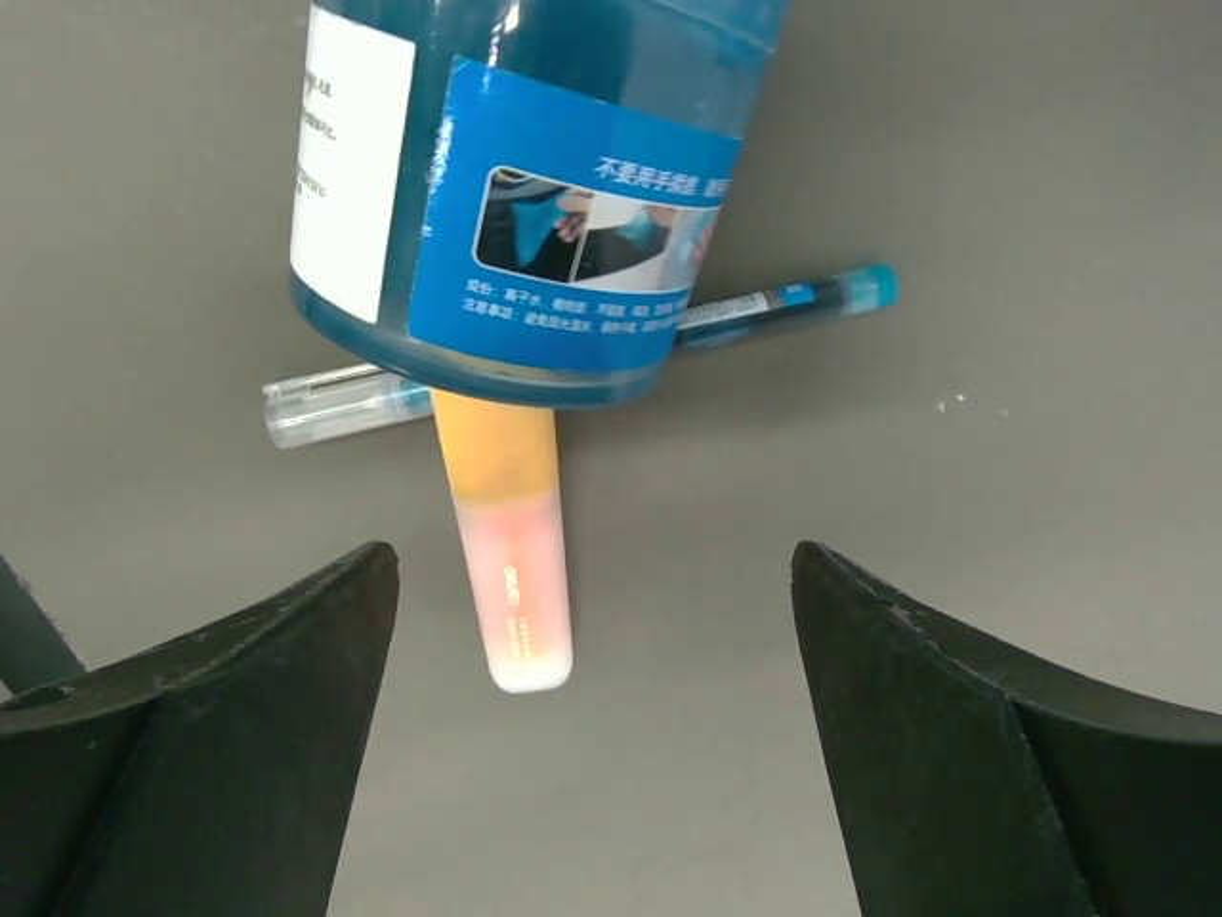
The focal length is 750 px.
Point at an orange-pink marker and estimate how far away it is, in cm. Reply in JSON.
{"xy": [508, 554], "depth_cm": 17.2}
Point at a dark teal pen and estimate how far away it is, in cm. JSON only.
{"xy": [783, 304], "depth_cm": 16.5}
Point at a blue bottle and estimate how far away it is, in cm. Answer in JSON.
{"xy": [535, 174], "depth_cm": 9.1}
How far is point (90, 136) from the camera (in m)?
0.138
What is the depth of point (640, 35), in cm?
8.7
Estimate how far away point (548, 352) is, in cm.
10.4
